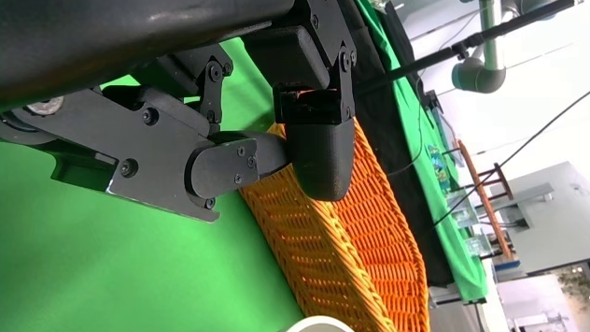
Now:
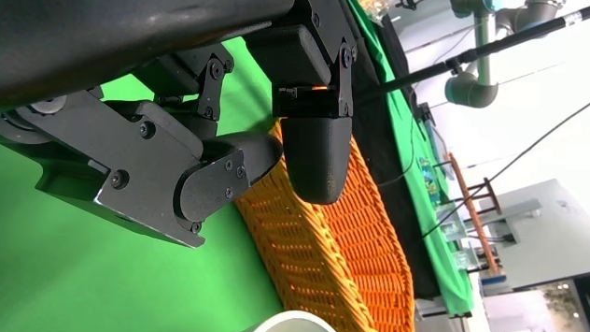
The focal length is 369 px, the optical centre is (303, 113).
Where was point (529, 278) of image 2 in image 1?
[543, 262]
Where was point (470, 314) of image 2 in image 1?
[484, 300]
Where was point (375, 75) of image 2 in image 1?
[380, 63]
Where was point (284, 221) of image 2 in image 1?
[292, 212]
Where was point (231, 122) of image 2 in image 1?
[235, 114]
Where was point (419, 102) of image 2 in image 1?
[426, 90]
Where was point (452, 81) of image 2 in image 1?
[458, 67]
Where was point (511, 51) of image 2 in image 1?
[518, 34]
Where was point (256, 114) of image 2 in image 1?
[261, 106]
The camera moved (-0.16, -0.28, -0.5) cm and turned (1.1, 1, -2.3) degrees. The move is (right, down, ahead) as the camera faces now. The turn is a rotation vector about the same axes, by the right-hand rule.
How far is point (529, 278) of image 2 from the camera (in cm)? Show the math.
In image 1: (543, 262)
Lens distortion: small
Without the rotation = (543, 262) rotated by (-1.1, -1, 2.3) degrees = (530, 278)
Shift in x = 530 − 529 = 1 px, too small to triangulate
Estimated depth ≈ 124.4 cm
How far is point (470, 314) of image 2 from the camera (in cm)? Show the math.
In image 1: (484, 300)
Lens distortion: small
Without the rotation = (484, 300) rotated by (-1.1, -1, 2.3) degrees = (470, 314)
Shift in x = 470 − 470 = 0 px, too small to triangulate
Estimated depth ≈ 99.0 cm
